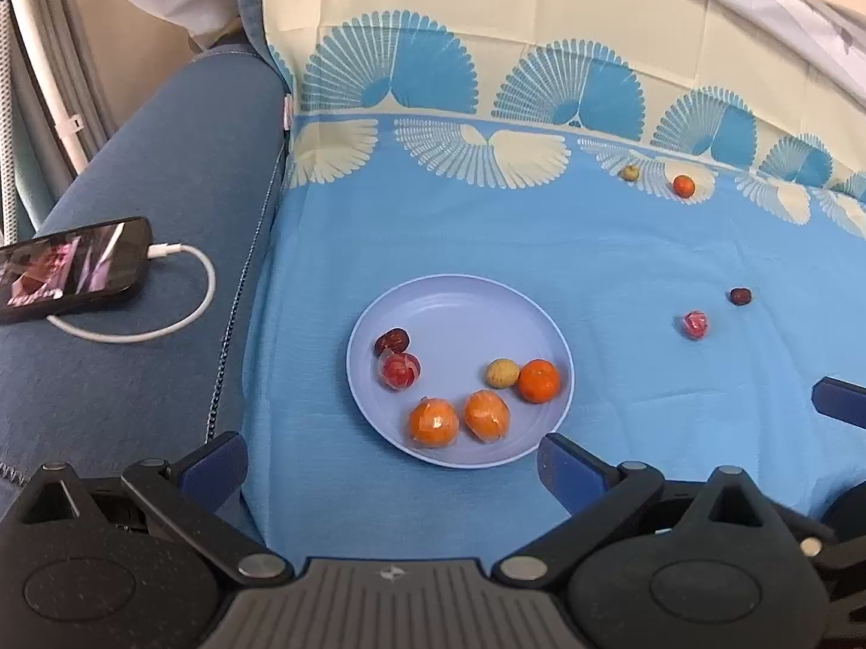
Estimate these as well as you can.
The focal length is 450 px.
Input: In terms of distance from the camera, is the dark date closer or farther than the phone?
Output: farther
Input: quick one: does the phone move right or left to get to the red wrapped fruit at [400, 370]?
Output: right
Input: Horizontally in the photo, is the path from the phone to the pale blue plate at [456, 312] to the right or to the left?
Output: right
Input: In terms of the image's left and right, which way does the dark date go to reach the phone?
Output: left
Input: Someone wants to drag the phone to the small yellow fruit at [500, 373]. Do they drag it right or left in the picture?
Output: right
